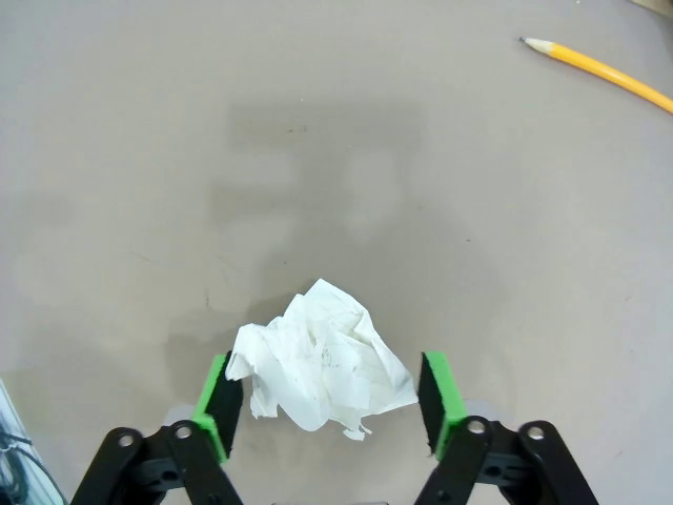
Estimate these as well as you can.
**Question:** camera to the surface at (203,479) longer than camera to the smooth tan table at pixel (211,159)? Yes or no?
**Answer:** no

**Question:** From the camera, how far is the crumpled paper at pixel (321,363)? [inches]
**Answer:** 5.2

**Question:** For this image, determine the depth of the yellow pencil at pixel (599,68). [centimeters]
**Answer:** 14.1

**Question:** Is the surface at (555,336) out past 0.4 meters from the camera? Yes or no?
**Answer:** no

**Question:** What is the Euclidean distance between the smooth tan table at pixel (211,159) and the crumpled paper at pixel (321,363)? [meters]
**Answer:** 0.091

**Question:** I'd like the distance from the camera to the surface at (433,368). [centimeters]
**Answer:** 11.9

